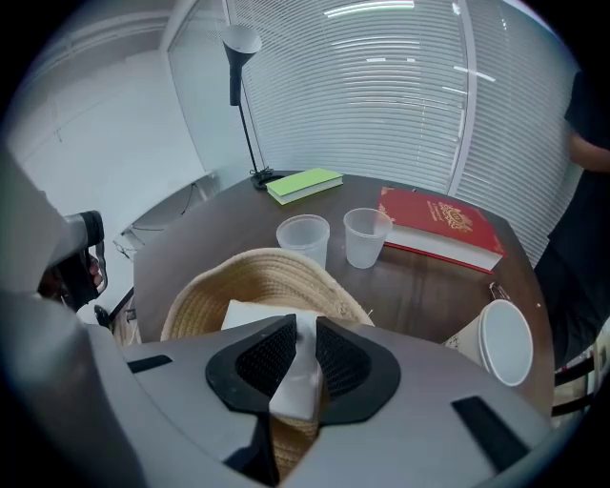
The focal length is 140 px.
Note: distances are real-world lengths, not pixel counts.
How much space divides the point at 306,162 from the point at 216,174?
1155 millimetres

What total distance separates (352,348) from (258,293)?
148mm

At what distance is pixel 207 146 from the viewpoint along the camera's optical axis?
42.01 inches

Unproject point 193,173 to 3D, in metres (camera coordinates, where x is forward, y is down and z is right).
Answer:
(1.301, -0.821, -1.299)

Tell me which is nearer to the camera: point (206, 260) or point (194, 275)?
point (194, 275)

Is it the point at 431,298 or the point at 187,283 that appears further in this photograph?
the point at 187,283

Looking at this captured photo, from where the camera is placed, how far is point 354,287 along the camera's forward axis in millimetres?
201

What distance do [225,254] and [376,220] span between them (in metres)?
0.298

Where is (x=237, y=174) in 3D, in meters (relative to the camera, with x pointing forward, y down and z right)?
(1.114, -0.615, -0.597)

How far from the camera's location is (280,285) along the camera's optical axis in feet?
0.559

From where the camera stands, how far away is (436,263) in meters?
0.203

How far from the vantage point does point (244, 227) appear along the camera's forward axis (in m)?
0.356

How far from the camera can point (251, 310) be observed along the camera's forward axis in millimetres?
121

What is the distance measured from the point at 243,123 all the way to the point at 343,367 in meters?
0.745

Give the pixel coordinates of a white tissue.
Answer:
[293,388]

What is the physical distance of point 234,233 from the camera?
1.109 ft

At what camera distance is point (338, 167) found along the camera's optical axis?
0.642m

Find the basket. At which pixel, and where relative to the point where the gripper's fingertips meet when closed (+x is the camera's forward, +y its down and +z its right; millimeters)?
(214, 288), offset (33, -6, -93)
